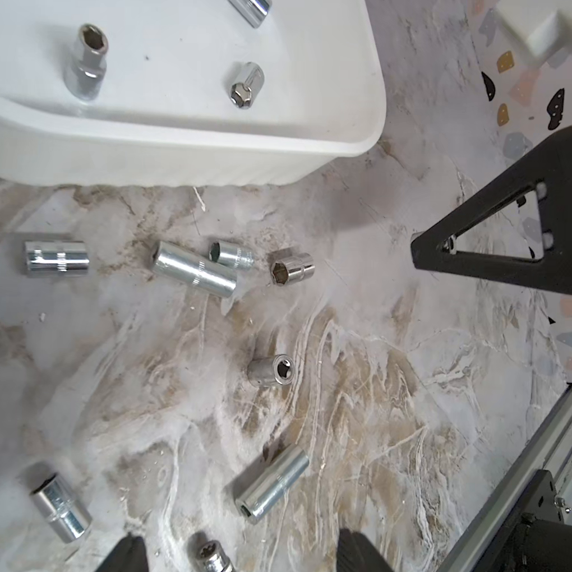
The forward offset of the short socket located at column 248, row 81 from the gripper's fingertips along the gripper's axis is 22.1 centimetres.
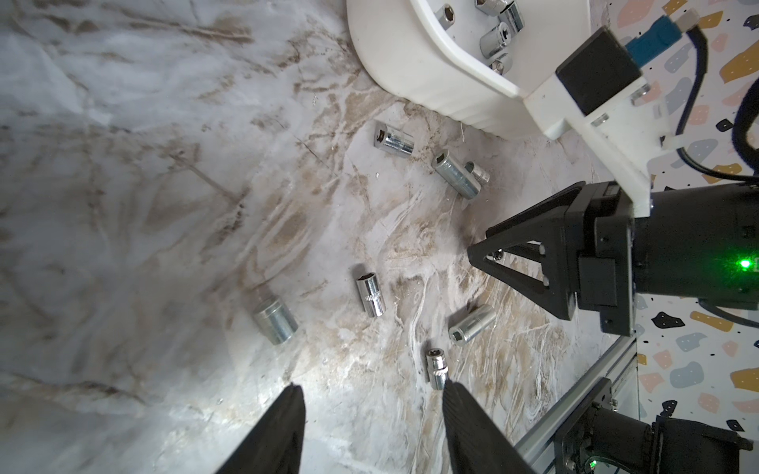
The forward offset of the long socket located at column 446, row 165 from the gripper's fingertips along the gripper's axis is 15.4 centimetres.
